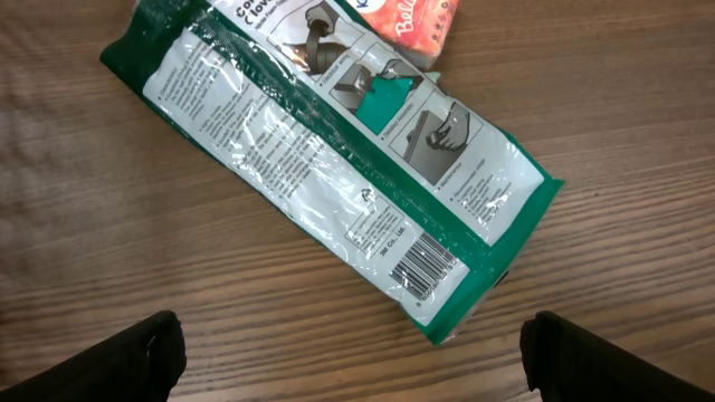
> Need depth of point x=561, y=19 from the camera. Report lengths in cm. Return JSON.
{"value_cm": 29.4}
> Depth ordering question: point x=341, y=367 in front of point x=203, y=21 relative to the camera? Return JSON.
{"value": false}
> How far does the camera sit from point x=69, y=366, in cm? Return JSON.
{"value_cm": 6.4}
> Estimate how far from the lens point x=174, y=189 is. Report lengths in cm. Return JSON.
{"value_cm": 24.4}
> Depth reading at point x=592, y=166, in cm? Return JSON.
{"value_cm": 29.0}
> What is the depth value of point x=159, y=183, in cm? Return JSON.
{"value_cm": 24.3}
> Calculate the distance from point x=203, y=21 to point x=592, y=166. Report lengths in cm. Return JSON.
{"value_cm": 30.1}
